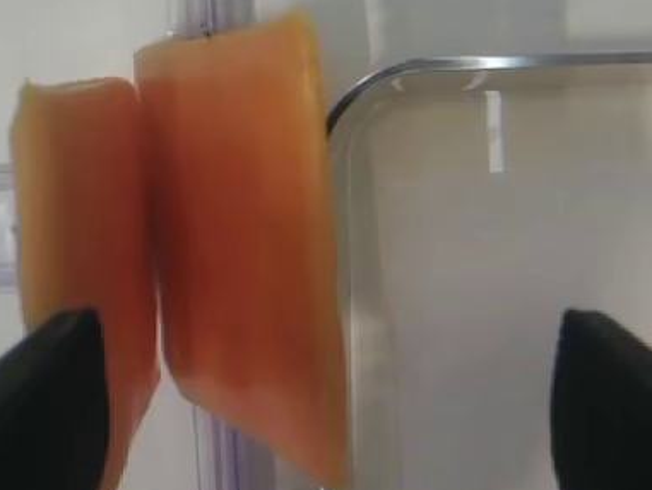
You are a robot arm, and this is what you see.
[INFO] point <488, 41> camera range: 23.0 cm
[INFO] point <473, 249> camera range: 24.6 cm
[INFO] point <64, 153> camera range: 15.0 cm
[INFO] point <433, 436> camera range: 26.1 cm
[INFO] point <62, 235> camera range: 15.0 cm
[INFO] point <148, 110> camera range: 20.9 cm
